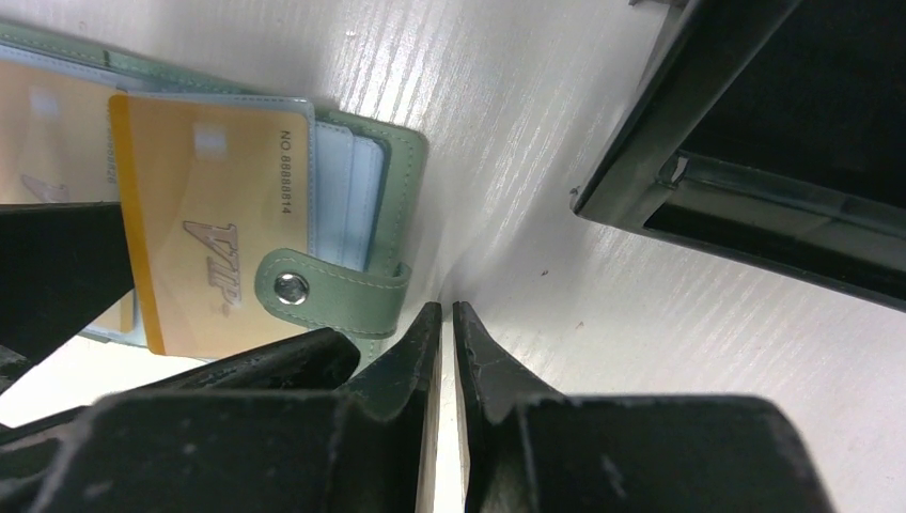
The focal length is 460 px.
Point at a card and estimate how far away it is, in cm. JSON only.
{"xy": [212, 159], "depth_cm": 12.9}
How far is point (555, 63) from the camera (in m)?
0.124
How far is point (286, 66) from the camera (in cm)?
13.6
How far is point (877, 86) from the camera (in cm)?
11.3
